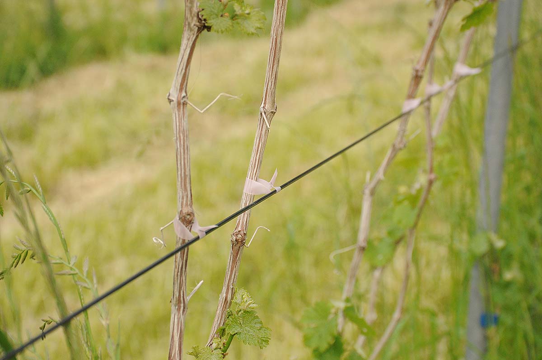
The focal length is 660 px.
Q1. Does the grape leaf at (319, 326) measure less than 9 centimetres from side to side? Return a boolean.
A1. True

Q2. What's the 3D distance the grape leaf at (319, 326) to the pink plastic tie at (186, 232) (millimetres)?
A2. About 258 millimetres.

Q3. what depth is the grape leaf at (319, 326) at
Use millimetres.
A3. Around 689 millimetres.

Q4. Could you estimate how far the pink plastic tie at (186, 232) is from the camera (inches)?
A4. Its depth is about 19.1 inches.

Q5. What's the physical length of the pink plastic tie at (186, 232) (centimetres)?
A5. It comes to about 3.1 centimetres.

